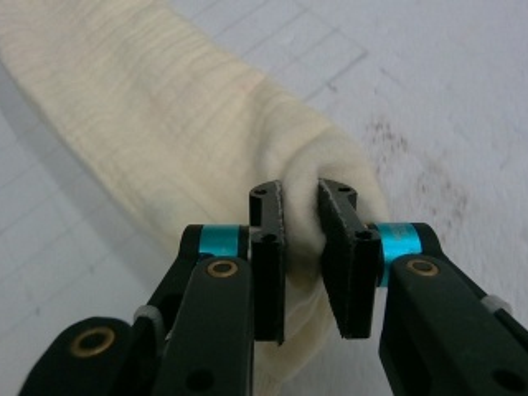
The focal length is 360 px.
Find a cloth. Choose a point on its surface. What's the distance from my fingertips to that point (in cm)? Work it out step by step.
Where the fingertips would meet: at (290, 218), depth: about 11.2 cm
Cloth: at (185, 129), depth: about 13.5 cm
Forward = object depth - fingertip depth = 13.5 - 11.2 = 2.3 cm
Right of the fingertips: about -3.7 cm
Down from the fingertips: about -3.2 cm
Distance = sqrt(forward^2 + right^2 + down^2) = sqrt(2.3^2 + (-3.7)^2 + (-3.2)^2) = 5.4 cm
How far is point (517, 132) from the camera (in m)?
0.130
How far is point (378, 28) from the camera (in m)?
0.158
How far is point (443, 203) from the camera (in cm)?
12.3
